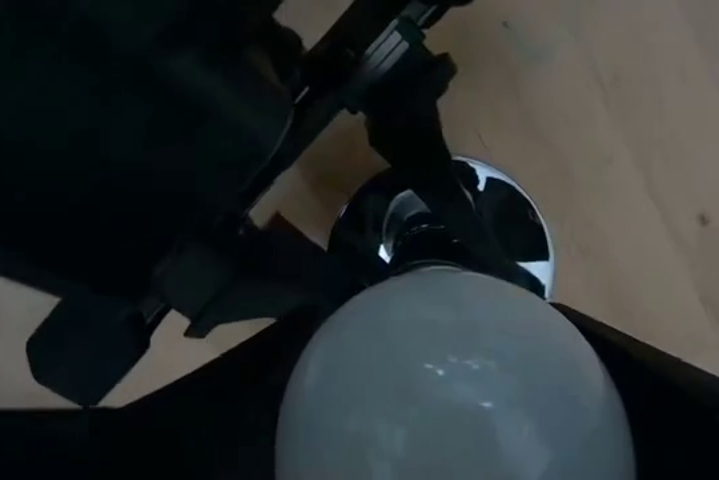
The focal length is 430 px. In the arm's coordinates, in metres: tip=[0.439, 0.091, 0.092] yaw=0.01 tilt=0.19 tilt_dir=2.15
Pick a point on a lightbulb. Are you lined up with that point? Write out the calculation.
Lightbulb: pixel (454, 367)
Where the gripper would land: (432, 316)
Error right in the image ~ 0.004 m
Error up in the image ~ 0.010 m (measured parallel to the ground, though from here the point appears below the landing spot)
Image right, in the arm's axes = (cos(yaw), sin(yaw)) = (cos(0.01), sin(0.01)) = (1.000, 0.010)
Image up, in the arm's axes = (-sin(yaw), cos(yaw)) = (-0.010, 1.000)
Move = error right * image right + error up * image up = 0.004 * (1.000, 0.010) + 0.010 * (-0.010, 1.000) = (0.004, 0.010) m
Target = tip + move = (0.439, 0.091) + (0.004, 0.010) = (0.443, 0.101) m
Length of the move = sqrt(0.004**2 + 0.010**2) = 0.011 m
Lined up (within 0.02 m)? 0.011 < 0.02, so yes
